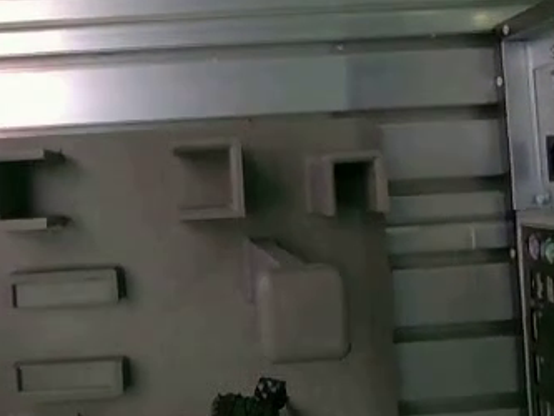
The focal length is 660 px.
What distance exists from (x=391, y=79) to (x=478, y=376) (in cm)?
16.9

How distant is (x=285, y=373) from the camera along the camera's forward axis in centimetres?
35.7

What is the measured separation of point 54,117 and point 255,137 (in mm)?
109

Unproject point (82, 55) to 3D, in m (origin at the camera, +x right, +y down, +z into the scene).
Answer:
(-0.106, -0.083, 0.346)

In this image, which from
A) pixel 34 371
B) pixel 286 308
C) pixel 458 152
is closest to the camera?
pixel 286 308

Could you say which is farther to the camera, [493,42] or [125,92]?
[493,42]

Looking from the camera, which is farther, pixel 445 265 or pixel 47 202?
pixel 445 265

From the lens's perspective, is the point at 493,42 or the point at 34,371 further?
the point at 493,42

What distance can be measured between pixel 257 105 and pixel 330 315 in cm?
16.8

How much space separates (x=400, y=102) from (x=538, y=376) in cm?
16.0

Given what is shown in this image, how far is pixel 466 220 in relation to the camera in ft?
1.233

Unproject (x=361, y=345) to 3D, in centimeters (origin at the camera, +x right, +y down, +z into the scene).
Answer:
(4.4, 7.2, 36.2)

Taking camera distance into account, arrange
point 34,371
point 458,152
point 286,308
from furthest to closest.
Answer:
1. point 458,152
2. point 34,371
3. point 286,308

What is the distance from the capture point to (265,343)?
0.217 m

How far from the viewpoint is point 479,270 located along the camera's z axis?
37.5 cm

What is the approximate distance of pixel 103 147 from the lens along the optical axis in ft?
1.115

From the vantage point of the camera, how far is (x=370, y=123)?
36.0 centimetres

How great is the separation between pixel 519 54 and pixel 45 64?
0.837 ft

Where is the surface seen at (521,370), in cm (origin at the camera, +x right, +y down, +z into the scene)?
(13.2, 8.7, 37.9)

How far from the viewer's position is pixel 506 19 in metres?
0.370

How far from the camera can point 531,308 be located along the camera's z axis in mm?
359

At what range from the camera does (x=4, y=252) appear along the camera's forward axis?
1.100ft

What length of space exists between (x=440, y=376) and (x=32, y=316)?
0.221m
